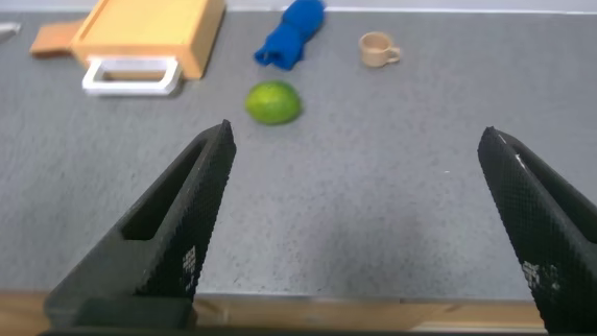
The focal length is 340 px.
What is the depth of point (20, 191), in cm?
48.2
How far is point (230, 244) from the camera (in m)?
0.437
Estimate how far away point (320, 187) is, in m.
0.481
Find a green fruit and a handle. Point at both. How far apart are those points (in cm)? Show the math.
Green fruit: at (273, 100), depth ≈ 49.9 cm
Handle: at (101, 87), depth ≈ 53.5 cm
Gap across the image ≈ 28.3 cm
Depth gap = 53.5 - 49.9 = 3.6 cm
Straight-line distance = √(gap across the image² + depth gap²) = √(28.3² + 3.6²) = 28.5 cm
